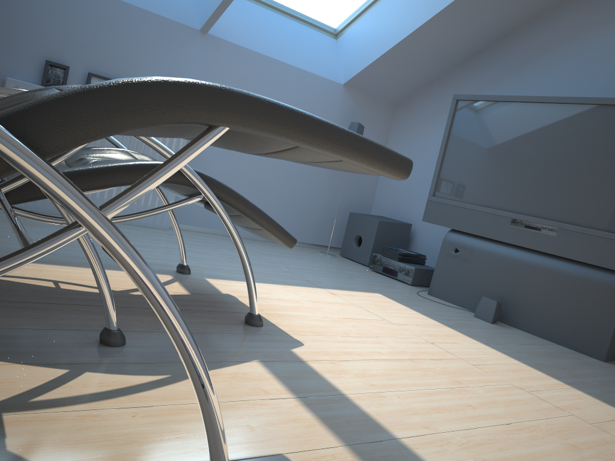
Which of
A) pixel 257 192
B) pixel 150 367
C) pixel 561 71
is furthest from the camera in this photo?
pixel 257 192

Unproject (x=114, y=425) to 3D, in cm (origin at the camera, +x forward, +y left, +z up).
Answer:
(112, 41, -41)

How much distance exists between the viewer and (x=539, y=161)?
334cm

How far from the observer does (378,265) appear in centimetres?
427

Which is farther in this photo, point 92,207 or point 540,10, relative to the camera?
point 540,10

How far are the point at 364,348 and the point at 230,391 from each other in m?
0.81

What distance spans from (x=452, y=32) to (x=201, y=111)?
3.82 m

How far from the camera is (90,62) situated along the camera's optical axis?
359 centimetres

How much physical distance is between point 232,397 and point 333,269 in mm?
2581

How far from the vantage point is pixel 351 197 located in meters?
5.07

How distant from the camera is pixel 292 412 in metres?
1.38

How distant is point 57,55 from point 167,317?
328 centimetres

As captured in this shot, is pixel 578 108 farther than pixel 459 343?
Yes

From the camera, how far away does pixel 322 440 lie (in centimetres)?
127

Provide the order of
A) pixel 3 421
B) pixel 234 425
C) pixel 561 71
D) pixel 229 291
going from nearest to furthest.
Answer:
pixel 3 421 < pixel 234 425 < pixel 229 291 < pixel 561 71

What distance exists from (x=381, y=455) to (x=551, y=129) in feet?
8.88

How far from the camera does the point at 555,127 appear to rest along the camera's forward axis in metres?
3.29

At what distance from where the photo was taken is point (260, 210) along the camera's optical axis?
2.07m

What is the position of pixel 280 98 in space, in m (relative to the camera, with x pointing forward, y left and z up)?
(4.44, 0.22, 1.10)

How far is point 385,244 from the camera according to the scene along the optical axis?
4.57 m

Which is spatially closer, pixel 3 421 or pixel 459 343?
pixel 3 421

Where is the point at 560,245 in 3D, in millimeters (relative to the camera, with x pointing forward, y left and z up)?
(3167, -1505, -91)

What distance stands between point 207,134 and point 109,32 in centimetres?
323
